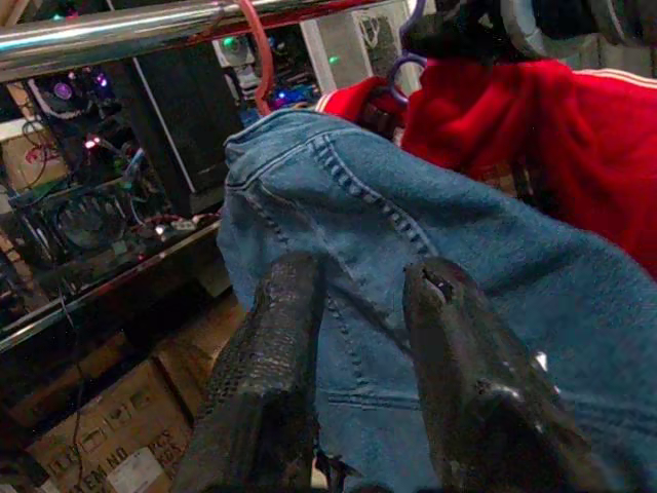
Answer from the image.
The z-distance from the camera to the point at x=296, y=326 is 72 mm.
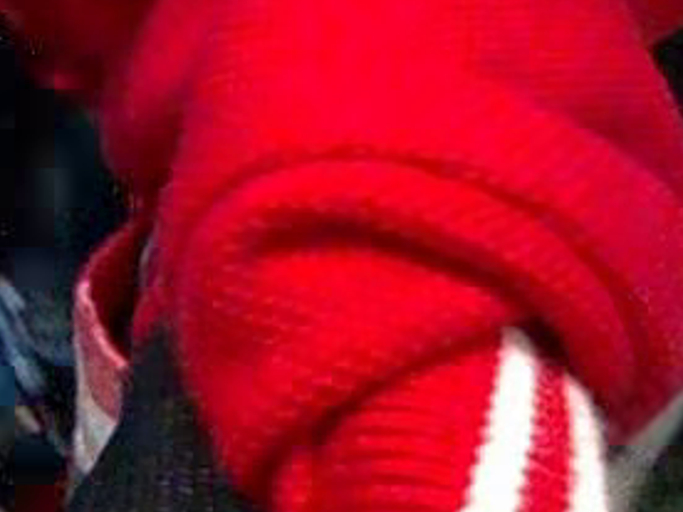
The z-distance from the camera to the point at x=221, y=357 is 62 mm.
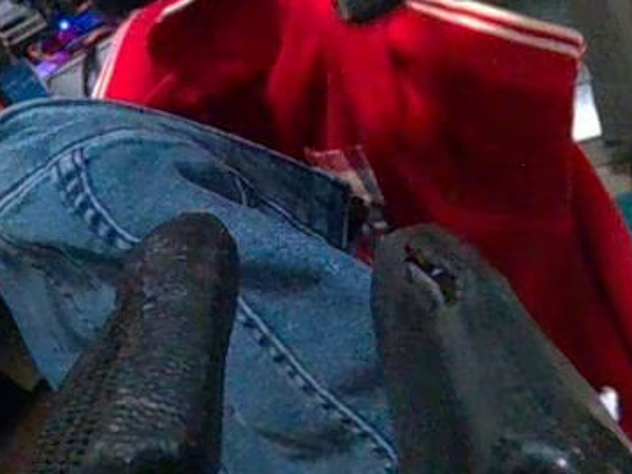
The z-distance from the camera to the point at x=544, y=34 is 272 mm.
